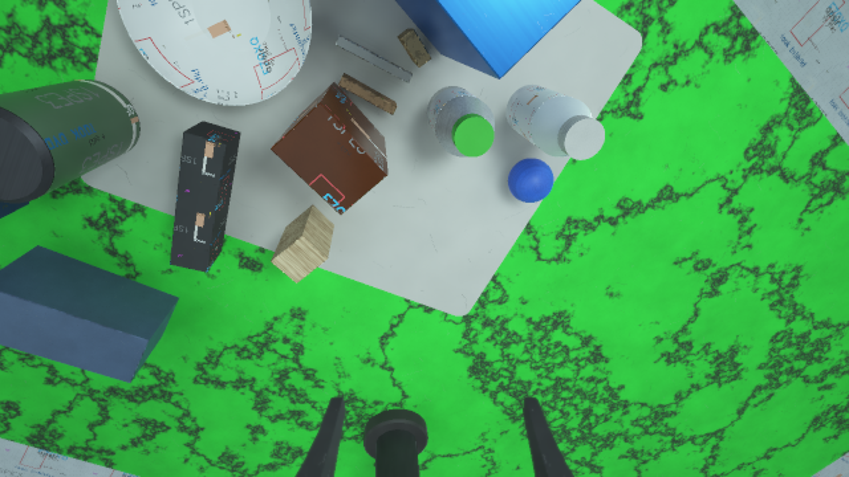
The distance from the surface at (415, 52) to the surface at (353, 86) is 0.07m.
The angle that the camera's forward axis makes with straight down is 28°.
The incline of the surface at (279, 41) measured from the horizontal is 32°.
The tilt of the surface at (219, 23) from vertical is 90°.
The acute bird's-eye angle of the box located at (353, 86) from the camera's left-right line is 30°.
